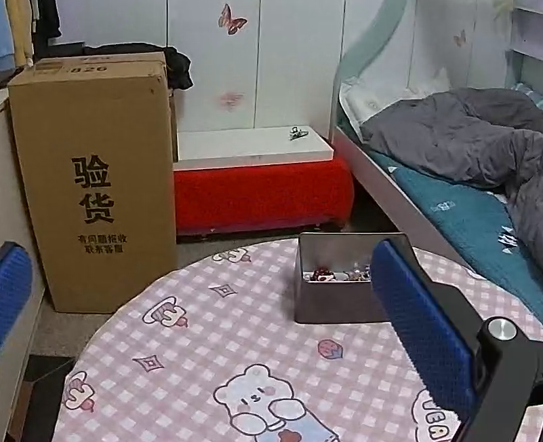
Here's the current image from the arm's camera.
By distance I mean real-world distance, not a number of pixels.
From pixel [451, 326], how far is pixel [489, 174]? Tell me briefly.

Just about 4.8 feet.

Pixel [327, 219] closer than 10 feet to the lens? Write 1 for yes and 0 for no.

1

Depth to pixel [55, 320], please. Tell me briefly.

4.3 feet, roughly.

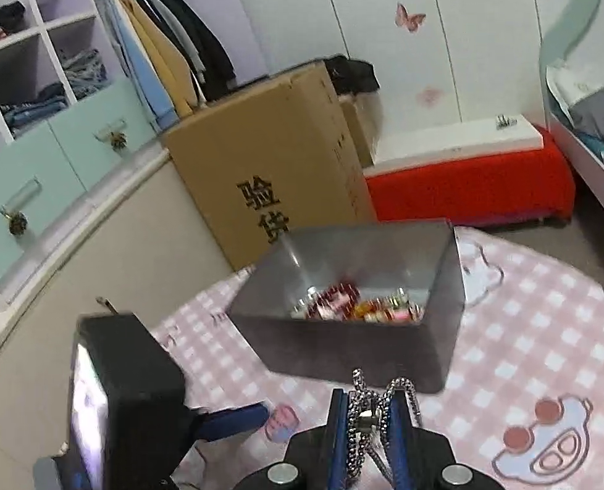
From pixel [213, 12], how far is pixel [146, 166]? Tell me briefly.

Just about 2.6 feet.

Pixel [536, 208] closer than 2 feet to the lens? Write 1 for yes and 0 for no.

0

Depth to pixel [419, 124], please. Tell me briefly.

5.1 feet, roughly.

